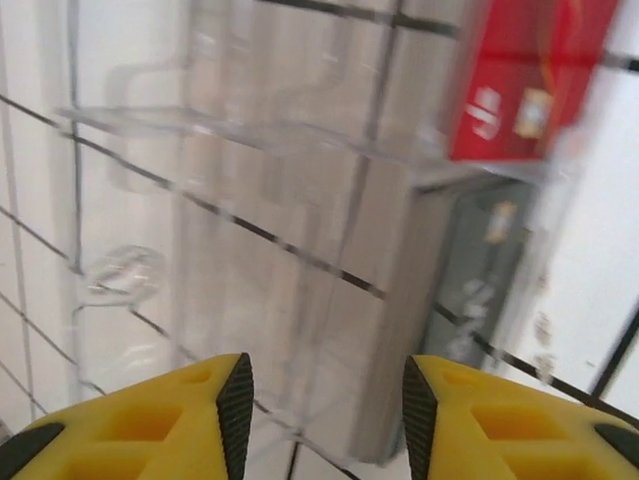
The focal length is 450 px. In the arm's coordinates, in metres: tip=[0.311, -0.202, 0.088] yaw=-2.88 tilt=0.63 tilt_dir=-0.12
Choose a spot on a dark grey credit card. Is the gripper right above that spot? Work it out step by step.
Dark grey credit card: at (476, 288)
Where the gripper would land: (382, 327)
Error right in the image: about 0.017 m
Error up in the image: about 0.006 m
Image right, in the arm's axes = (cos(yaw), sin(yaw)) = (cos(-2.88), sin(-2.88)) = (-0.966, -0.259)
Image up, in the arm's axes = (-sin(yaw), cos(yaw)) = (0.259, -0.966)
Move = error right * image right + error up * image up = 0.017 * (-0.966, -0.259) + 0.006 * (0.259, -0.966) = (-0.015, -0.010) m
Goal = tip + move = (0.311, -0.202) + (-0.015, -0.010) = (0.296, -0.212) m
Distance to move = sqrt((-0.015)^2 + (-0.010)^2) = 0.018 m
Lined up (within 0.02 m)? 0.018 < 0.02, so yes
